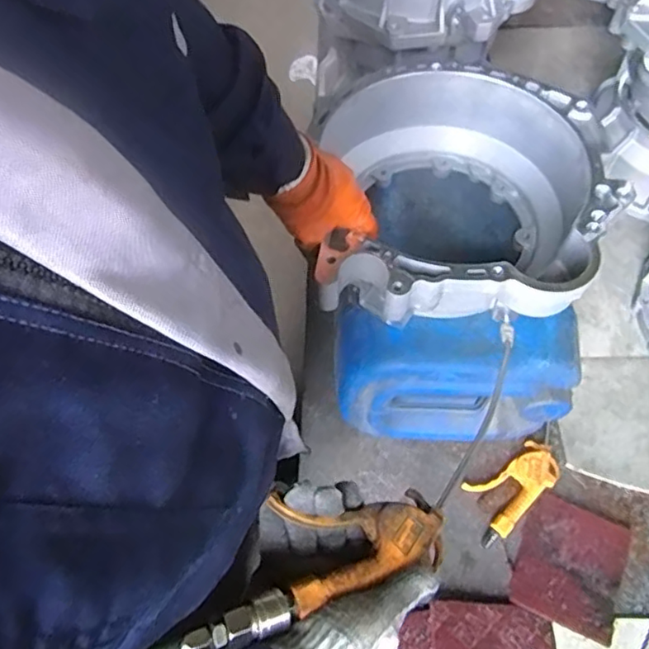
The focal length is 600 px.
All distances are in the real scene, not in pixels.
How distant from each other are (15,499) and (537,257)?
66.1 cm

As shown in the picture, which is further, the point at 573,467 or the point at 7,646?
the point at 573,467

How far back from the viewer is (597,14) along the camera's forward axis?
1375mm

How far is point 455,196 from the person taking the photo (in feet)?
2.611

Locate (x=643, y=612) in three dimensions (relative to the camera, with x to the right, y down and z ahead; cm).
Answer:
(40.2, 36.3, 75.8)

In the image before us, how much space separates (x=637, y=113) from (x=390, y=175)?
49.9 cm

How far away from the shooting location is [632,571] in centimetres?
78.8

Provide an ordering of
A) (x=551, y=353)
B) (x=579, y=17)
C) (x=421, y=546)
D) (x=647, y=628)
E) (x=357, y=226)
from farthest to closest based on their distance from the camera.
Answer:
(x=579, y=17) → (x=647, y=628) → (x=551, y=353) → (x=357, y=226) → (x=421, y=546)

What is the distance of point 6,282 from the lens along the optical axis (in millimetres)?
160

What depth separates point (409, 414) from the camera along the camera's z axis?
772 mm

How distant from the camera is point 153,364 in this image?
19.7 cm

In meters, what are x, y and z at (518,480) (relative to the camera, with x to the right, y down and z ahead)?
(0.267, 0.216, 0.829)

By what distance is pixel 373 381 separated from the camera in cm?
70.9

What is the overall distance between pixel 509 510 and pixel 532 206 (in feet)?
1.318

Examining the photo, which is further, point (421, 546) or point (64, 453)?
point (421, 546)

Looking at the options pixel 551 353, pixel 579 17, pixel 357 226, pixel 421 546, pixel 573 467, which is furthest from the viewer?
pixel 579 17

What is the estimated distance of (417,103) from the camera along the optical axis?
782mm

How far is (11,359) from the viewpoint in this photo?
6.16 inches

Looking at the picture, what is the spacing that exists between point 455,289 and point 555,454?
0.400m

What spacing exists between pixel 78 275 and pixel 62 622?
0.320 ft

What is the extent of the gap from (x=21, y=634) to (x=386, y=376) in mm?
564

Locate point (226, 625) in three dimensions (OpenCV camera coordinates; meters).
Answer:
(-0.055, 0.168, 0.336)

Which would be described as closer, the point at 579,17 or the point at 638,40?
the point at 638,40
